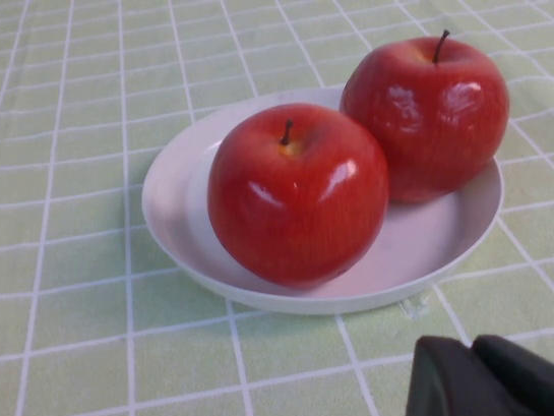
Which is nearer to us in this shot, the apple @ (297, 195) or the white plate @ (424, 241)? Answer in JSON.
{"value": "apple"}

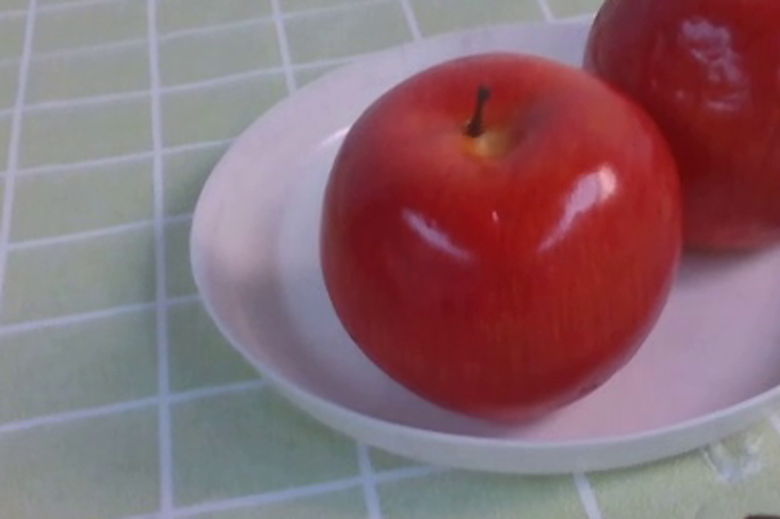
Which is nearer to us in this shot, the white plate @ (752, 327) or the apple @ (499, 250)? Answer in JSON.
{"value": "apple"}

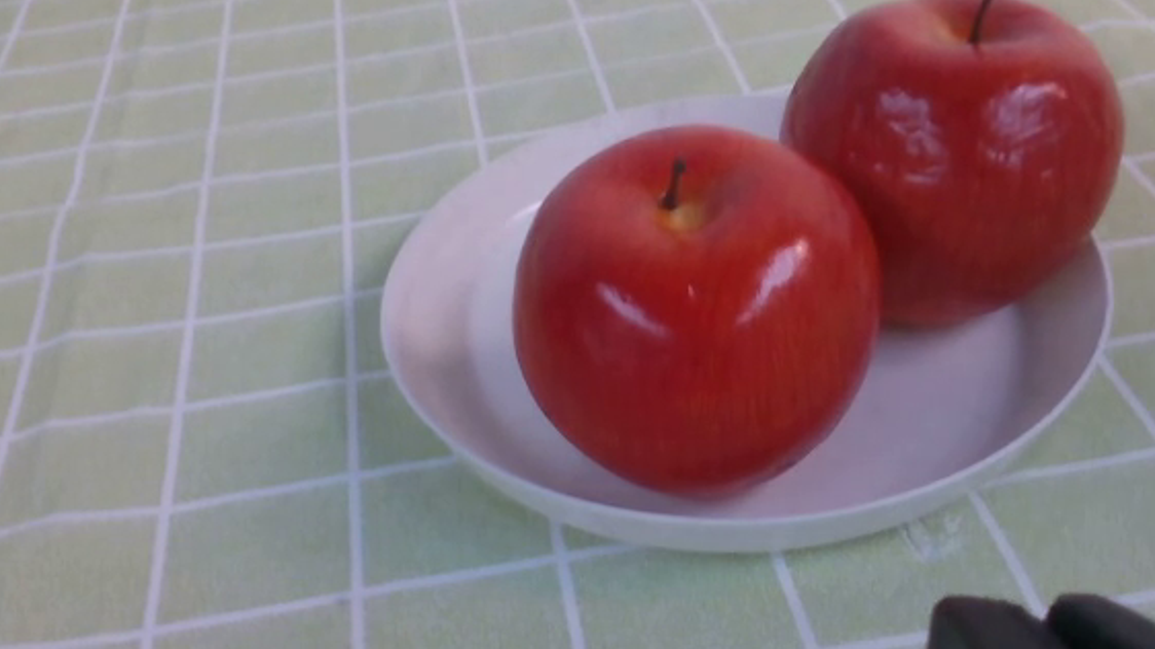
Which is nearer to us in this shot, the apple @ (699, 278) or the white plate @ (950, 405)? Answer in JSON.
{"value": "apple"}

